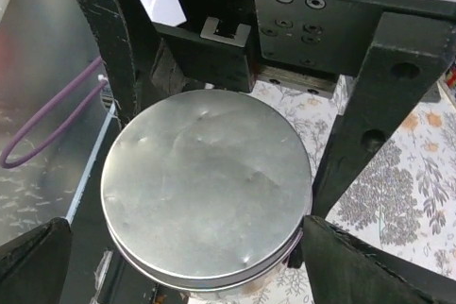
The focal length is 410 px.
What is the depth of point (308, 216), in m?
0.142
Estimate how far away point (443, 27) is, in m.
0.111
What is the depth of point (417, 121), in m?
0.558
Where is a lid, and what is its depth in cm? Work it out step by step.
Position in the image: (207, 189)
Opposite edges: (101, 189), (310, 189)
Apparent size = 310 − 101 = 209 px
Real size ≈ 8.0 cm
Distance = focal length × real size / apparent size = 410 × 8.0 / 209 = 15.7 cm
